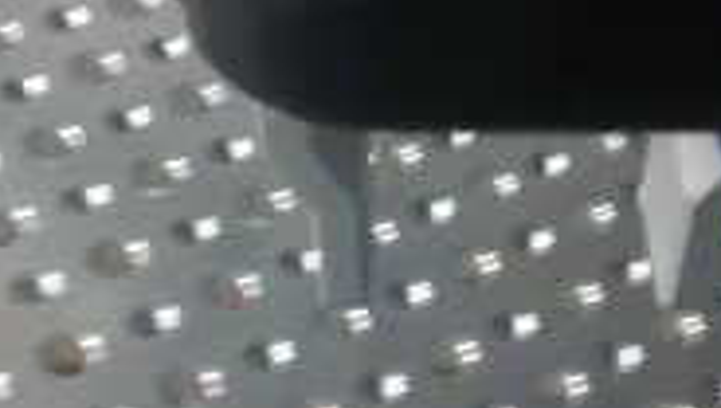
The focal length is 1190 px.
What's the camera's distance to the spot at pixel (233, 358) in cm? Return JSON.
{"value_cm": 20.0}
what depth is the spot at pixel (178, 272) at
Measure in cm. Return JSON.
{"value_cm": 20.8}
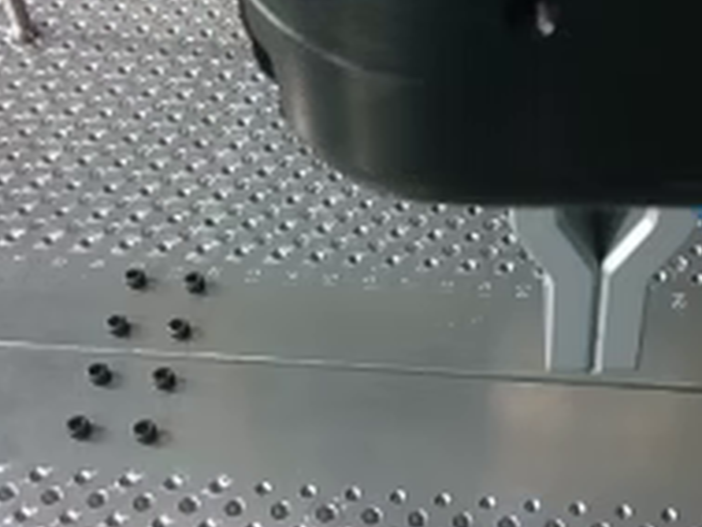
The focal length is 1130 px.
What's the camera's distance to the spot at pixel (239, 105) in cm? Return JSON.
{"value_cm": 68.5}
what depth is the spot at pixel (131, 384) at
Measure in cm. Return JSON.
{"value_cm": 55.4}
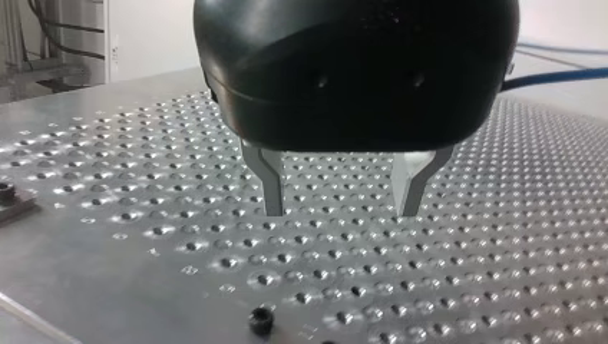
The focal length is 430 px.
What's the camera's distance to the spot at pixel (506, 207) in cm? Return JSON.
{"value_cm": 32.4}
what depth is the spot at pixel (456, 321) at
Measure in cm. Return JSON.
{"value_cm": 20.2}
